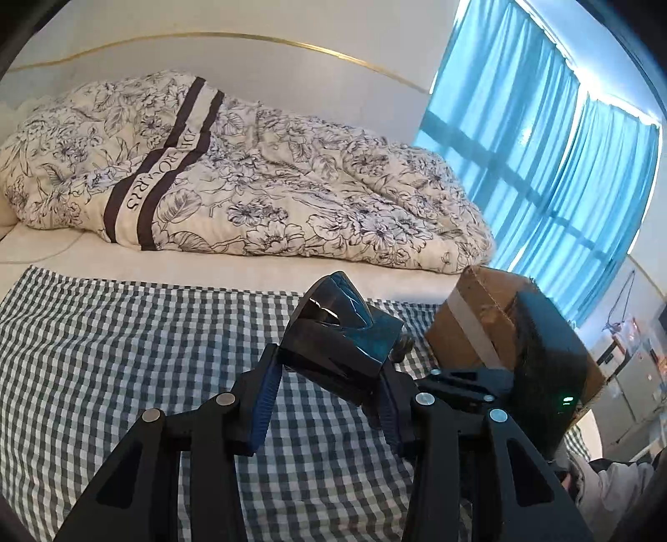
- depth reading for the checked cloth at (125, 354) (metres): 0.235
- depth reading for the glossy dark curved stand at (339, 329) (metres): 0.110
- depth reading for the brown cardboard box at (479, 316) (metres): 0.288
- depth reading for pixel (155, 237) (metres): 0.392
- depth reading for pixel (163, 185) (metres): 0.429
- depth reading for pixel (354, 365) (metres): 0.100
